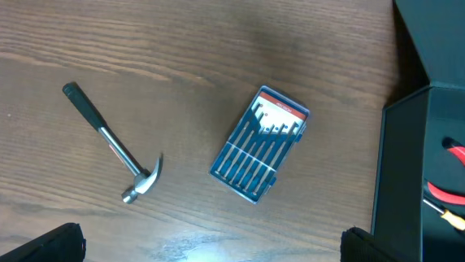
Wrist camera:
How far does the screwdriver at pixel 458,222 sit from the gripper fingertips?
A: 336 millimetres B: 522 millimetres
A
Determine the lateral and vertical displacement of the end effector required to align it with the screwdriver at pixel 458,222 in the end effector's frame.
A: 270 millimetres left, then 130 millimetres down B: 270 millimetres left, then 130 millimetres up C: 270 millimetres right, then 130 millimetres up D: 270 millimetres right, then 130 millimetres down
D
